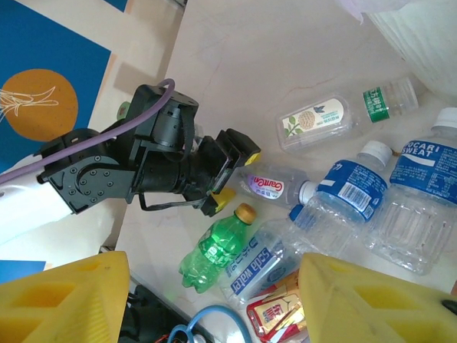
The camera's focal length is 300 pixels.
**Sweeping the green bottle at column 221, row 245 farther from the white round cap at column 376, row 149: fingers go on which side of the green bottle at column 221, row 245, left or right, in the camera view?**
right

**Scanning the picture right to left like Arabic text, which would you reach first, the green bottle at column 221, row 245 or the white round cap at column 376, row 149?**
the white round cap

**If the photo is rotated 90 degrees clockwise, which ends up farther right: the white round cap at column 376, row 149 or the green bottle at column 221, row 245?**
the white round cap

